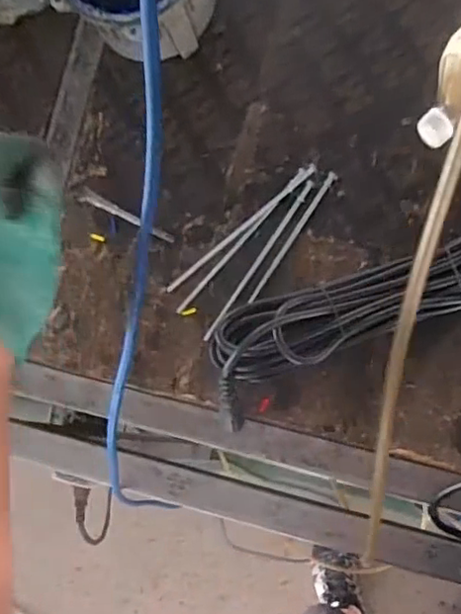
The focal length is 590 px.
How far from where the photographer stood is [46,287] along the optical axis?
1.269 ft

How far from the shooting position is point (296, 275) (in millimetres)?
602

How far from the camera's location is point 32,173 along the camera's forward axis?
0.41 meters

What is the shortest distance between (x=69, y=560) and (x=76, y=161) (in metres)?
1.09

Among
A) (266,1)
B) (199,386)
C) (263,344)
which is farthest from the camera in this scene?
(266,1)

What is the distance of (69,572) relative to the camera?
139.2cm

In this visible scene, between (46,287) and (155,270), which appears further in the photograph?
(155,270)

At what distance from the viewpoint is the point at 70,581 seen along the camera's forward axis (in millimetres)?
1391

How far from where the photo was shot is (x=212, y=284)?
2.017ft

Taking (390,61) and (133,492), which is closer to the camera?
(133,492)

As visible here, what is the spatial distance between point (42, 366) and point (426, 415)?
39.3cm

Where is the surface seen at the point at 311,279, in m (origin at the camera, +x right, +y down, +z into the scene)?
(0.082, -0.025, 0.599)

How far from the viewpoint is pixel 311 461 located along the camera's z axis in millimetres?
553

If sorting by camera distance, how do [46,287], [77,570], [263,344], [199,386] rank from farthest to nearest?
[77,570] → [199,386] → [263,344] → [46,287]

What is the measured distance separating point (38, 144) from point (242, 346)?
22.0cm

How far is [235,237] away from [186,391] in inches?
6.51

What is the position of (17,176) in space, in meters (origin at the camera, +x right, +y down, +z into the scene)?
(-0.132, -0.078, 0.400)

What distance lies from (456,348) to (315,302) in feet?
0.46

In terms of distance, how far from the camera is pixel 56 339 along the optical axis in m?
0.62

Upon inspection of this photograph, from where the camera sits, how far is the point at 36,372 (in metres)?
0.63

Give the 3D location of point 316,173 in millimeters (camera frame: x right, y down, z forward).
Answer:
(88, -130, 617)

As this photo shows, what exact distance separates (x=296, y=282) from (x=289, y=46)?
0.833 ft

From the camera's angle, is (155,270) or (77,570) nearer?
(155,270)
